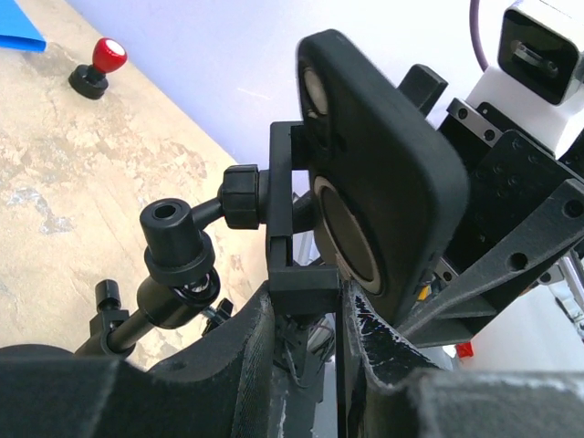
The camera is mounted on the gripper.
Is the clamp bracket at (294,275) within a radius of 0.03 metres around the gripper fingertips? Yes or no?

yes

